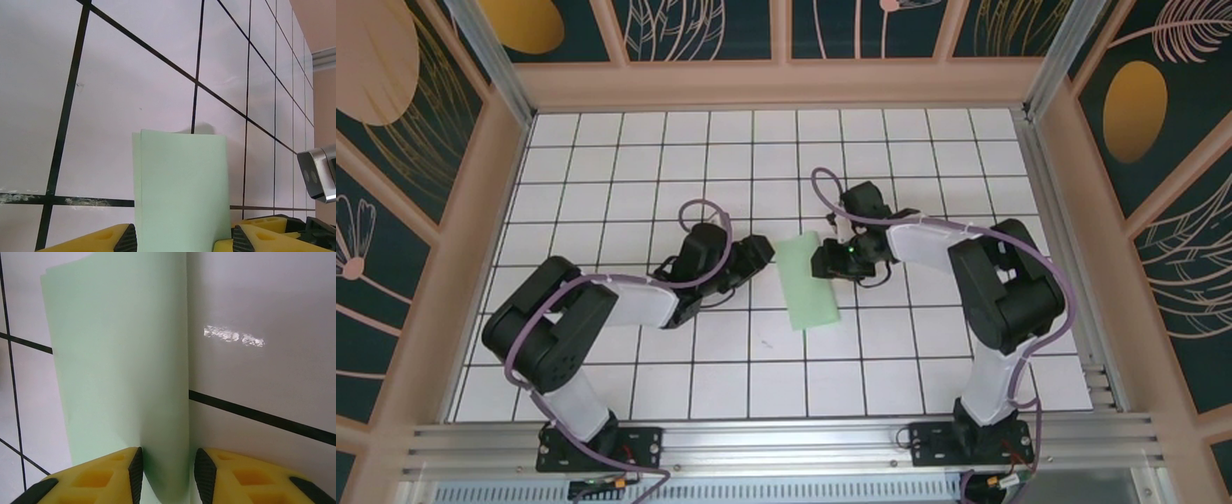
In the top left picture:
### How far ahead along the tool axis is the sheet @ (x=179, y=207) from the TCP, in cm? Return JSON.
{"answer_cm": 6.7}

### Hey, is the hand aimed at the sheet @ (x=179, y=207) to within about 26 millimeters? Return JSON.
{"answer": false}

